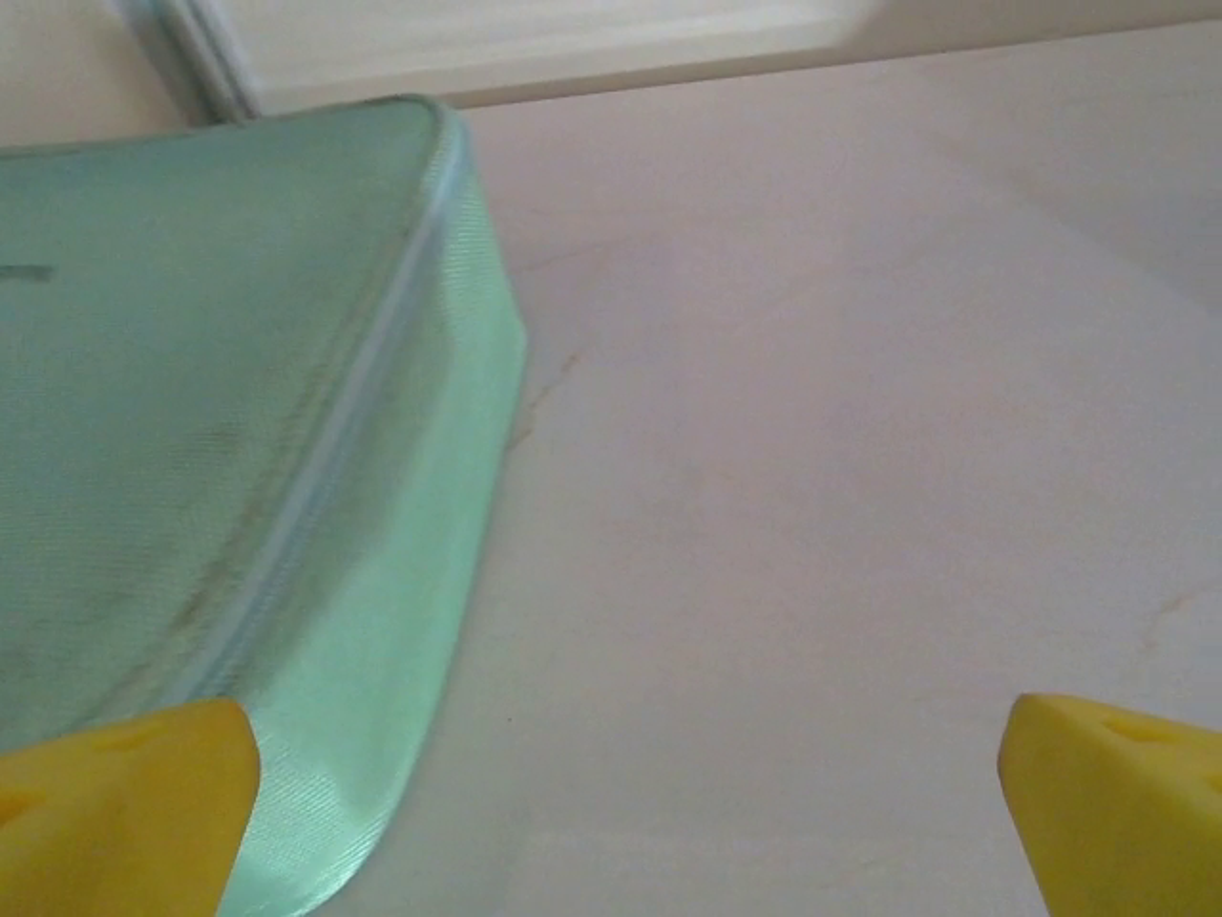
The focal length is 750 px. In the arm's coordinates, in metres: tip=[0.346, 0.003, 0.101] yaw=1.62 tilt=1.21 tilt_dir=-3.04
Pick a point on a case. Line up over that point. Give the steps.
Case: pixel (209, 421)
Spot straight below the gripper: (678, 907)
Error right in the image ≈ -0.082 m
Error up in the image ≈ 0.067 m
Image right, in the arm's axes = (cos(yaw), sin(yaw)) = (cos(1.62), sin(1.62)) = (-0.049, 0.999)
Image up, in the arm's axes = (-sin(yaw), cos(yaw)) = (-0.999, -0.049)
Move = error right * image right + error up * image up = -0.082 * (-0.049, 0.999) + 0.067 * (-0.999, -0.049) = (-0.063, -0.085) m
New position = tip + move = (0.346, 0.003) + (-0.063, -0.085) = (0.283, -0.082) m
Distance to move = sqrt((-0.063)^2 + (-0.085)^2) = 0.106 m
Lined up before the move (within 0.02 m)? 0.106 >= 0.02, so no
